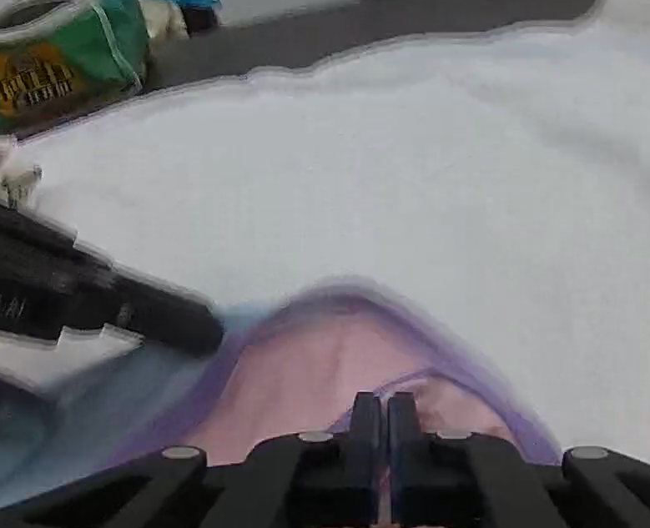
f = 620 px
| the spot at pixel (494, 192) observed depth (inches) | 12 |
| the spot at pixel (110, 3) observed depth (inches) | 27 |
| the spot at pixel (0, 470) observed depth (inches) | 8 |
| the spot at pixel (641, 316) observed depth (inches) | 8 |
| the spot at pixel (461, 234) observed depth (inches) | 11 |
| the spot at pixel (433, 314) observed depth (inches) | 9 |
